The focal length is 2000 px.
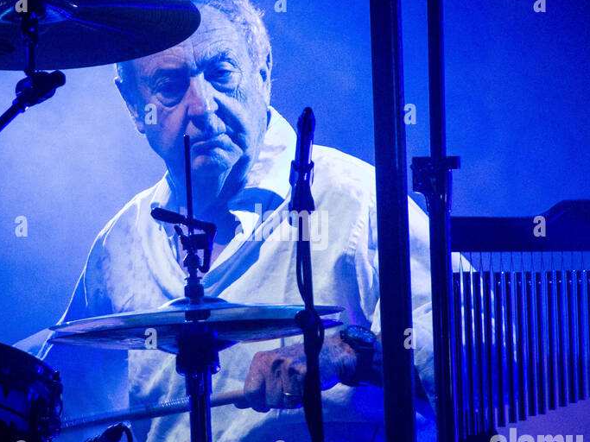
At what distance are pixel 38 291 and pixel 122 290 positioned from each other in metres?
0.31

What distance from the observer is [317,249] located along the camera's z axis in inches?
260

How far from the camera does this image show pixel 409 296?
5.25 meters

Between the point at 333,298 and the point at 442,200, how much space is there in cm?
164

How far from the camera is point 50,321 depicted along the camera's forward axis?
22.1 ft

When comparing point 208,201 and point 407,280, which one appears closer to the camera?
point 407,280

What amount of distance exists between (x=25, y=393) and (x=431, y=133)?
4.52 feet

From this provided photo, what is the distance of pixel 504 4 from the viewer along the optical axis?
23.4ft

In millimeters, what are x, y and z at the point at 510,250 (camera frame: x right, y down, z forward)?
(585, 81, 5418)

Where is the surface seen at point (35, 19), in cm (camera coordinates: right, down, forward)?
(-62, -48, 482)

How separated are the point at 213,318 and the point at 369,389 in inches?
66.8

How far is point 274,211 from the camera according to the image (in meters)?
6.60

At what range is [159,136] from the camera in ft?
22.1

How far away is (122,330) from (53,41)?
3.20 ft

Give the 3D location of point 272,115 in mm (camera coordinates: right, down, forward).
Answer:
(-76, -357, 6768)

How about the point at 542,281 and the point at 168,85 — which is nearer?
the point at 542,281

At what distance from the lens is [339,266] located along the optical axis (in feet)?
21.5

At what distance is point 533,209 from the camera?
7063mm

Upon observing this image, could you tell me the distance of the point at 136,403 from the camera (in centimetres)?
661

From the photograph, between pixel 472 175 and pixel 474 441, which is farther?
pixel 472 175

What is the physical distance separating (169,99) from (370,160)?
0.70m
